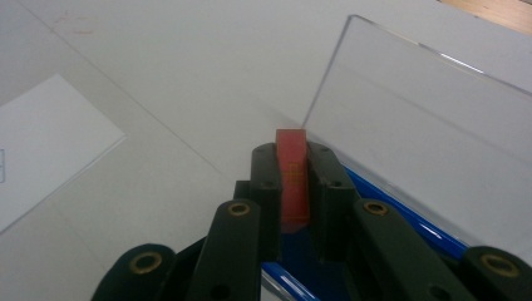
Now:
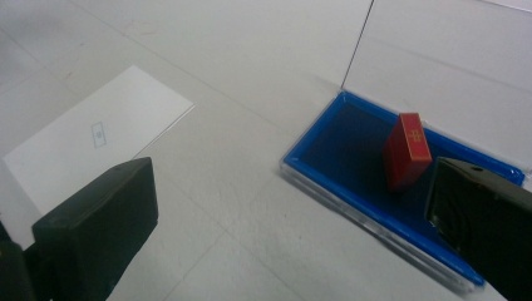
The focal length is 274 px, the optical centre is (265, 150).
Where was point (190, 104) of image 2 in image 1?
[120, 135]
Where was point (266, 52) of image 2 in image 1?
[221, 72]
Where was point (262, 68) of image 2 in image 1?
[214, 93]
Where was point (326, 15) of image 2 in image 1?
[296, 32]
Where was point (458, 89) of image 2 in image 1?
[431, 142]
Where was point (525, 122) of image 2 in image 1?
[497, 189]
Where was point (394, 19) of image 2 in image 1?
[370, 45]
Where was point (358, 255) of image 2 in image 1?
out of view
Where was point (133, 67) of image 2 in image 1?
[57, 76]
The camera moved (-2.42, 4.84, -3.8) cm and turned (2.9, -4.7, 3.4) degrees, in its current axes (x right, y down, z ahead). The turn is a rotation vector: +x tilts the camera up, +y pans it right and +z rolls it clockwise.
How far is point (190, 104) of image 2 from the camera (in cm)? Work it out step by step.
Same point in image 1: (120, 135)
Lens distortion: small
With the camera's turn undone = (120, 135) rotated by (-2.9, 4.7, -3.4) degrees = (148, 157)
Shift in y = 157 − 104 = 53 px
Pixels from centre = 157 − 150 = 7 px
Depth = (focal length × move down − pixels from centre × move ahead) / shift = (274 × 4.84 − 7 × (-3.8)) / 53 = (1326.16 − (-26.6)) / 53 = 1352.76 / 53 = 25.5 cm
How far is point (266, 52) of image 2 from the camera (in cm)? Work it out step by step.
Same point in image 1: (221, 72)
Lens distortion: small
With the camera's turn undone = (221, 72) rotated by (-2.9, 4.7, -3.4) degrees = (240, 90)
Shift in y = 90 − 52 = 38 px
Pixels from centre = 90 − 150 = -60 px
Depth = (focal length × move down − pixels from centre × move ahead) / shift = (274 × 4.84 − (-60) × (-3.8)) / 38 = (1326.16 − 228) / 38 = 1098.16 / 38 = 28.9 cm
